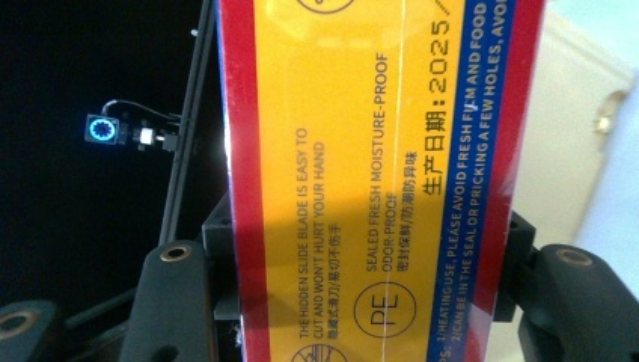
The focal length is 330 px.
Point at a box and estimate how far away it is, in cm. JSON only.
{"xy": [377, 181], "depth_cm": 6.5}
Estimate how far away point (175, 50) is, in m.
0.886
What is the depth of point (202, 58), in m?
0.895
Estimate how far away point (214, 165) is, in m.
0.993
